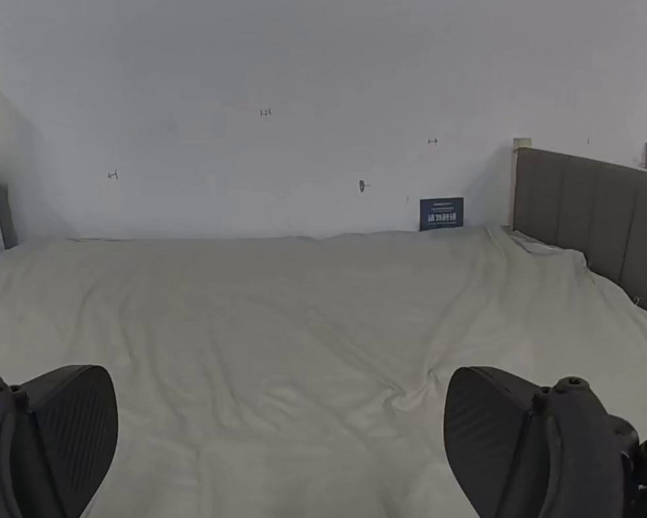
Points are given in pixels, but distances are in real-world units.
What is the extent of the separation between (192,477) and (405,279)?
68.7 centimetres

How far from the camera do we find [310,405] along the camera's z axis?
0.559 metres

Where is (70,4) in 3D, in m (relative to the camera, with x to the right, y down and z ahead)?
(-1.041, -1.024, 1.059)

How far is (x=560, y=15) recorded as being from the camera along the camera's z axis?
1.121m

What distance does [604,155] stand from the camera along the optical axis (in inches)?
51.84

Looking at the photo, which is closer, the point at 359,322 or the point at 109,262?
the point at 359,322

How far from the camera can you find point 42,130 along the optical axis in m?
1.243

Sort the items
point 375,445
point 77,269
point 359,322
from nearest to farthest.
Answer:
1. point 375,445
2. point 359,322
3. point 77,269

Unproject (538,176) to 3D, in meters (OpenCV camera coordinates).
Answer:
(0.707, -0.239, 1.086)

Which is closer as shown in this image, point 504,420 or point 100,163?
point 504,420

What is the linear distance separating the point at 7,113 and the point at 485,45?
6.800ft

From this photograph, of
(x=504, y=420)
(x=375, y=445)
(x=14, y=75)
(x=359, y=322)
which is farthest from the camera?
(x=14, y=75)

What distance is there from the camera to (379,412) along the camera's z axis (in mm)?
543

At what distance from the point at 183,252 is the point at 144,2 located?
981mm

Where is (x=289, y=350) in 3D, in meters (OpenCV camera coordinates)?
(-0.061, 0.172, 0.692)

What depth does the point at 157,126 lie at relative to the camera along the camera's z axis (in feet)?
4.135

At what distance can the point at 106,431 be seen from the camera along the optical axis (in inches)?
3.65

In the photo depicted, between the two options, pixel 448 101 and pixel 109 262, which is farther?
pixel 448 101

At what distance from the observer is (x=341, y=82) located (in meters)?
1.225

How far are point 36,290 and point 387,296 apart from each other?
0.943 meters

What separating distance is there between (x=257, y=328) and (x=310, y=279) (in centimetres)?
26.7

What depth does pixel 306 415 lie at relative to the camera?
0.541m

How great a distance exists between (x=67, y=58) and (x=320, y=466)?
165.3cm
